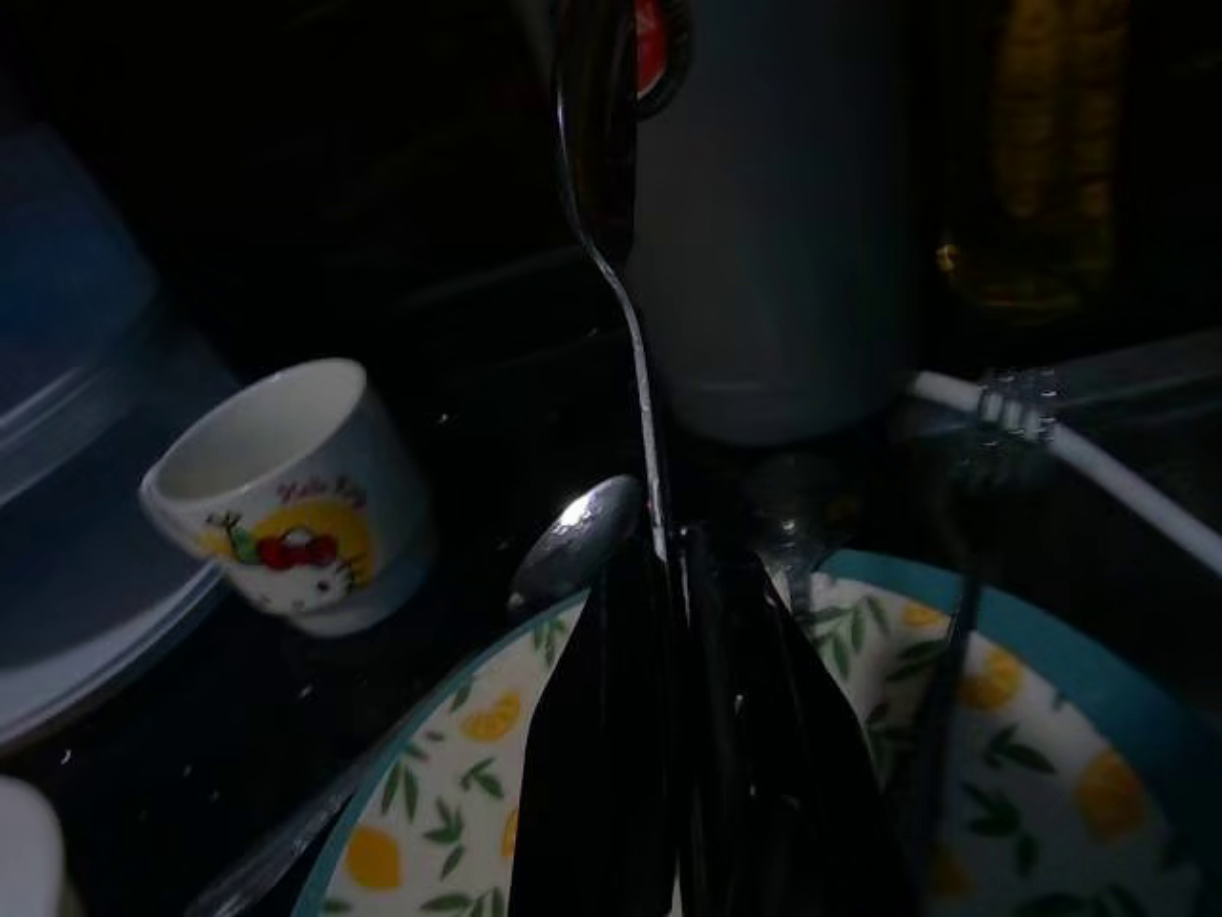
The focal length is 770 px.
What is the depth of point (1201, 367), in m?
0.299
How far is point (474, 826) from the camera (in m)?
0.201
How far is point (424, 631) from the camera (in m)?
0.295
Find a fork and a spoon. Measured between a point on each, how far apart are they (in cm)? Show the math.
Fork: at (999, 476), depth ≈ 29.6 cm
Spoon: at (596, 524), depth ≈ 28.5 cm
Difference in the image plane ≈ 15.7 cm
Depth difference = 29.6 - 28.5 = 1.1 cm
Total distance = sqrt(difference in the image plane^2 + depth difference^2) = sqrt(15.7^2 + 1.1^2) = 15.7 cm
